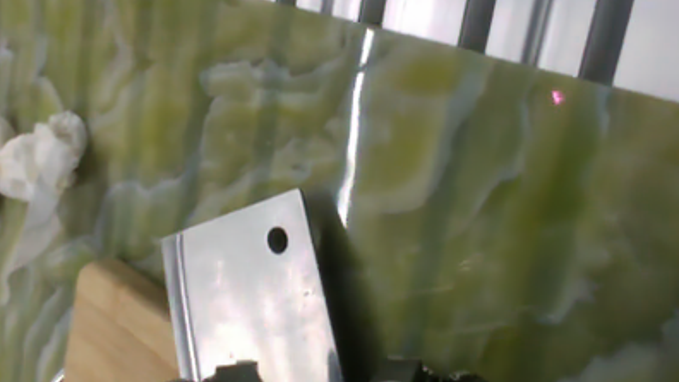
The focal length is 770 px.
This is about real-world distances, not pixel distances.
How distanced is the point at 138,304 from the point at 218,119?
0.291 feet

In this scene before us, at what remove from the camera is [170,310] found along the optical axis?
0.33 meters

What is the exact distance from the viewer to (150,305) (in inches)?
13.07

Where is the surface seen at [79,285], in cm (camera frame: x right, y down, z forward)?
(-12.0, 4.4, 36.1)

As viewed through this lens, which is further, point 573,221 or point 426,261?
point 426,261

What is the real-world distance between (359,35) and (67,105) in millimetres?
181

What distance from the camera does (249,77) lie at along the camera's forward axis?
11.80 inches

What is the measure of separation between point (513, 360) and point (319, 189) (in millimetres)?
91

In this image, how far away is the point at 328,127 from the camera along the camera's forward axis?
27.9cm

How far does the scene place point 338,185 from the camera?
27.9cm

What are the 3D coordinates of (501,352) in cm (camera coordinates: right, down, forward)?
(5.1, 5.1, 24.7)

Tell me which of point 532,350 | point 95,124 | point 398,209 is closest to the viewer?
point 532,350

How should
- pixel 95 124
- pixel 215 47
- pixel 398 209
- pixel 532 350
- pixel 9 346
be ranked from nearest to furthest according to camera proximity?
1. pixel 532 350
2. pixel 398 209
3. pixel 215 47
4. pixel 95 124
5. pixel 9 346

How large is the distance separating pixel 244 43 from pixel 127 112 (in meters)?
0.08

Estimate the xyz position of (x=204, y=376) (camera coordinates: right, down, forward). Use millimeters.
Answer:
(-53, 72, 306)

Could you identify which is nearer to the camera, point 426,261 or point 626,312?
point 626,312

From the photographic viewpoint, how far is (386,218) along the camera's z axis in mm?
268

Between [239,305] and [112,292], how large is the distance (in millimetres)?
79

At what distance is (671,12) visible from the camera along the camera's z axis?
204 mm

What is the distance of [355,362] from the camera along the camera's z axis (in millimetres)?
285

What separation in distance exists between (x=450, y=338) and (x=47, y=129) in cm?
22.2

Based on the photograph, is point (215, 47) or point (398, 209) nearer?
point (398, 209)

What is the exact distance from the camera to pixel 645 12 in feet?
0.68
